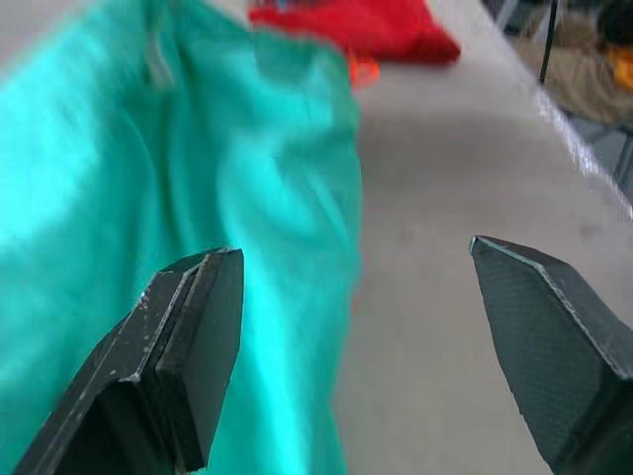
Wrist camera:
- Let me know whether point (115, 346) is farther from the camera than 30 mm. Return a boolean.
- true
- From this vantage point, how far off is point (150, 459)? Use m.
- 0.063 m
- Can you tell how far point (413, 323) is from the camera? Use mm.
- 189 mm
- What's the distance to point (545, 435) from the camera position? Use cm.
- 7.0 cm
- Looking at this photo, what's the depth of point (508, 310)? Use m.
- 0.085 m
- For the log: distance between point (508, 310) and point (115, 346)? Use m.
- 0.078 m
